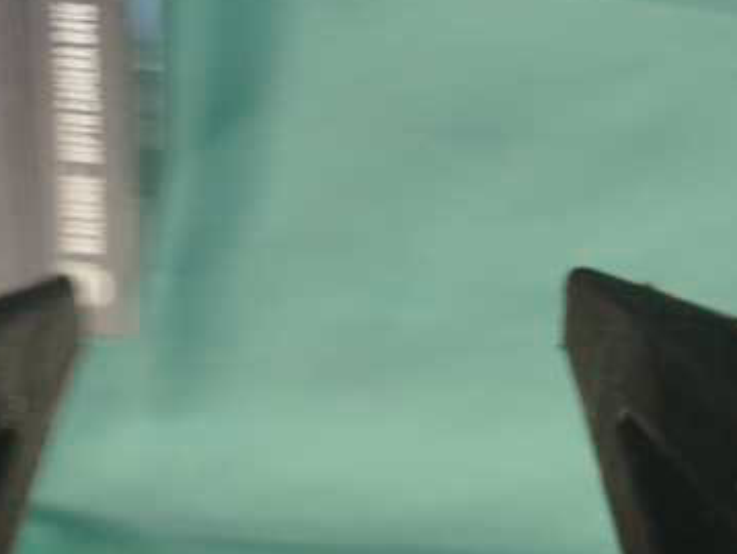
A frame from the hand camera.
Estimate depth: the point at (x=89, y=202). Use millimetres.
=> about 299 millimetres
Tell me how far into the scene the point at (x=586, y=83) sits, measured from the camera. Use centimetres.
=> about 37.8 centimetres
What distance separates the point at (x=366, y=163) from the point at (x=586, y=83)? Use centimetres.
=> about 6.7 centimetres
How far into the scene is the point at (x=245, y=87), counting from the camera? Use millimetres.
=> about 377 millimetres
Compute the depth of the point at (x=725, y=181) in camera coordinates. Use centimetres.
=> about 39.3 centimetres
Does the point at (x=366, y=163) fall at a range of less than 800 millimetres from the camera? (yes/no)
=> yes
